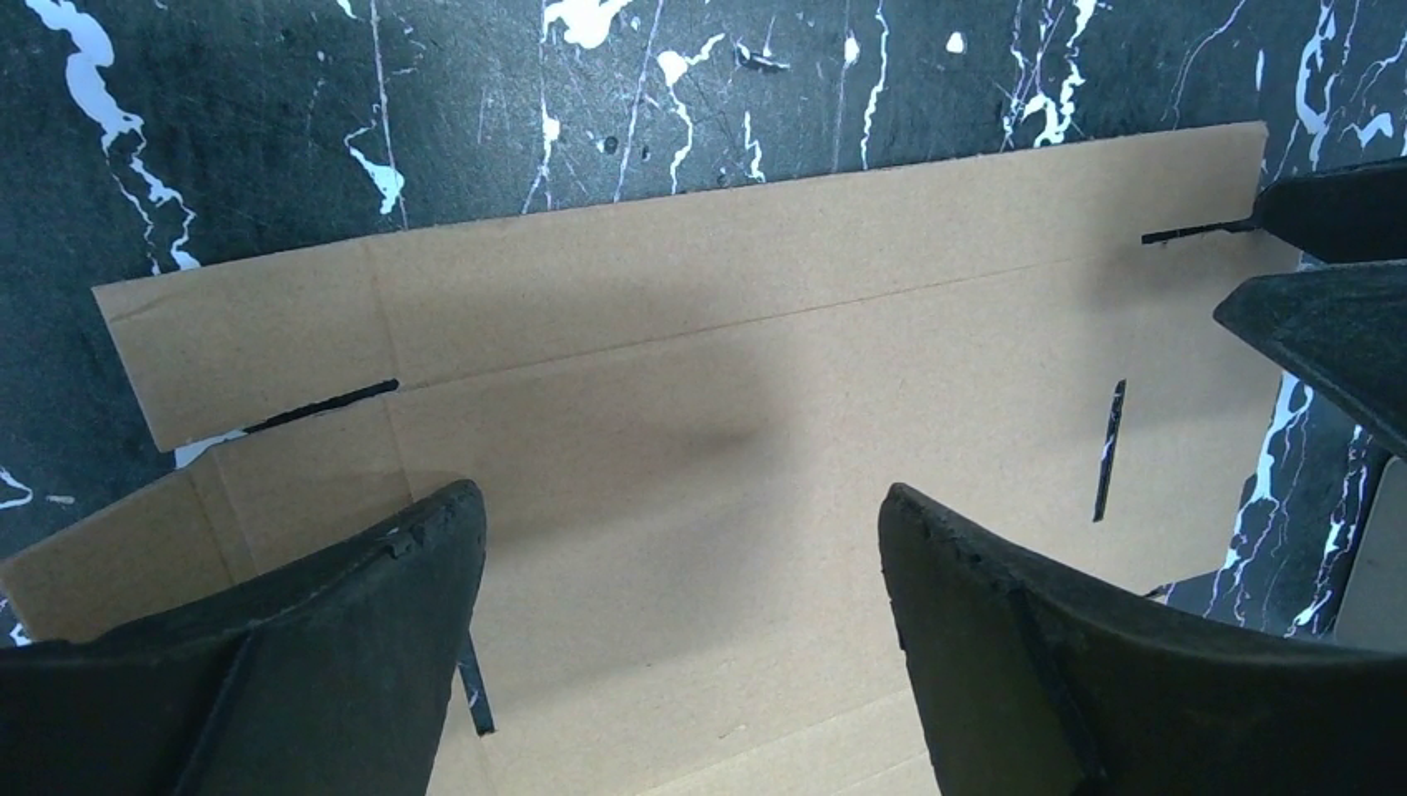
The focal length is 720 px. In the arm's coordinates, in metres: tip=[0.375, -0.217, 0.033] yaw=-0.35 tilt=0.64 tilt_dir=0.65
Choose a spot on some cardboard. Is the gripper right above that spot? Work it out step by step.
Cardboard: pixel (686, 364)
Spot straight below the gripper: (652, 459)
Offset right in the picture ≈ 0.008 m
Offset up in the picture ≈ 0.022 m
Picture right, in the arm's axes = (cos(yaw), sin(yaw)) = (cos(-0.35), sin(-0.35)) = (0.939, -0.343)
Picture up, in the arm's axes = (-sin(yaw), cos(yaw)) = (0.343, 0.939)
Move = offset right × picture right + offset up × picture up = 0.008 × (0.939, -0.343) + 0.022 × (0.343, 0.939) = (0.015, 0.018) m
New position = tip + move = (0.375, -0.217) + (0.015, 0.018) = (0.390, -0.199) m
Length of the move = √(0.015² + 0.018²) = 0.023 m
Lined up (within 0.02 m)? 0.023 ≥ 0.02, so no
